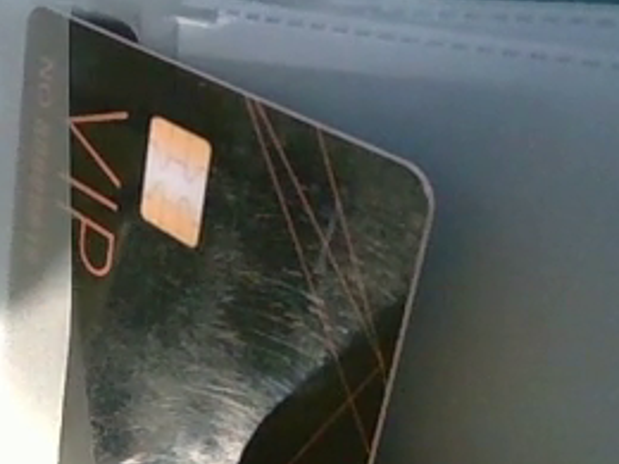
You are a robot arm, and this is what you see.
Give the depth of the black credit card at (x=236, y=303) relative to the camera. 9.7 centimetres.
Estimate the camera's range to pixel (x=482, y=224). 9.5 centimetres.
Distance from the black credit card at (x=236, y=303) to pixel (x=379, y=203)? 1.9 centimetres.
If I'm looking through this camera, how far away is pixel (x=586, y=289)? 9.2 centimetres.
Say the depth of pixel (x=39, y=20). 11.4 centimetres.
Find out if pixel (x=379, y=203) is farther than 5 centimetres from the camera Yes.
